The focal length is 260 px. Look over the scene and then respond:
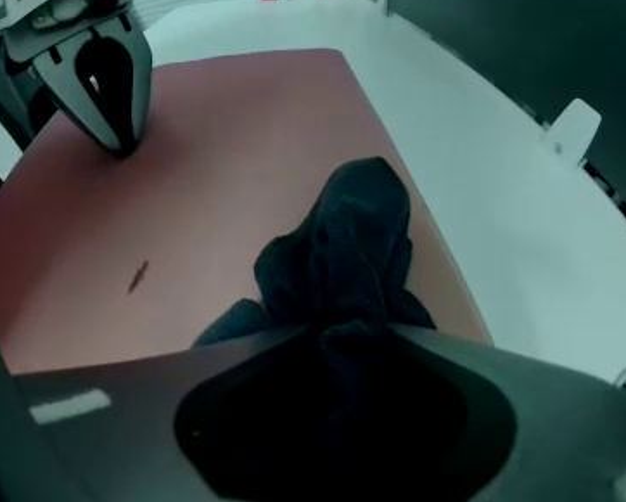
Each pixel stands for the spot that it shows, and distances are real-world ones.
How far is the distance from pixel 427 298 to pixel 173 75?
36.9cm

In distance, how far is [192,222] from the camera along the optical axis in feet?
0.509

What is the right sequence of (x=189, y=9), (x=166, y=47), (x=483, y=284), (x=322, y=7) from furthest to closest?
(x=189, y=9) > (x=322, y=7) > (x=166, y=47) > (x=483, y=284)

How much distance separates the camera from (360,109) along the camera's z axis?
0.210 metres

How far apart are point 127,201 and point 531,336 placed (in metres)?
0.258

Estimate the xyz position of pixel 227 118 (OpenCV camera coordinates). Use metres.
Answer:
(-0.080, -0.113, 0.211)

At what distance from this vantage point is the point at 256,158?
7.16 inches

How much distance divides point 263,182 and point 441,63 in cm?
31.1

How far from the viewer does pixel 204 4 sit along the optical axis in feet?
1.848

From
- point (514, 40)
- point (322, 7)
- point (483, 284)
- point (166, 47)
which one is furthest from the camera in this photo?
point (322, 7)

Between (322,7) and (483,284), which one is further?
(322,7)

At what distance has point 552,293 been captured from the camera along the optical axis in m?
0.115

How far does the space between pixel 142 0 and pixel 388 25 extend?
80.7 cm

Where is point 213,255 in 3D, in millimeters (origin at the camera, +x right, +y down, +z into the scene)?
(-54, 3, 144)

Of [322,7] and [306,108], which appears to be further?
[322,7]

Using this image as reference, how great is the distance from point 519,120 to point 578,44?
0.099 metres

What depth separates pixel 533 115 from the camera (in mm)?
195

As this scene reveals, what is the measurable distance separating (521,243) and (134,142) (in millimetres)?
300

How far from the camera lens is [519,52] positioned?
17.3 centimetres

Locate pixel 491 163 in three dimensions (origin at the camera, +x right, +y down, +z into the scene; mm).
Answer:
(141, -65, 169)

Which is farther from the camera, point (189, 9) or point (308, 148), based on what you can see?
point (189, 9)

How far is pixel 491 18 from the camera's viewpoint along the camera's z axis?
7.28 inches

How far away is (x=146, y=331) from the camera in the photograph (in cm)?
12.3
